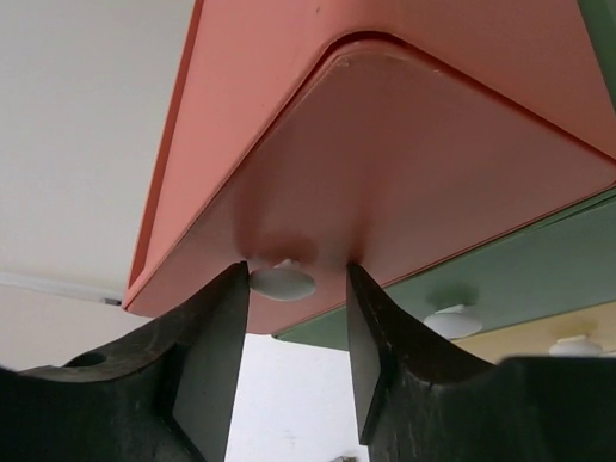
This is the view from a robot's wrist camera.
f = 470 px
Input: Could you tell me how far apart the spot at pixel x=291, y=276 and the spot at pixel x=69, y=185 really are, in m?
Output: Estimated: 0.622 metres.
Input: Which is nearer to us in this shot, the spot at pixel x=69, y=185 or the spot at pixel x=139, y=451?
Output: The spot at pixel x=139, y=451, I think.
Input: Please report the distance between the lens and the spot at pixel x=496, y=29. In m, please.
Output: 0.084 metres or so.
Input: From where the camera is, is the spot at pixel x=117, y=227 the more distant one compared to the spot at pixel x=468, y=86? Reply YES or NO.
Output: YES.
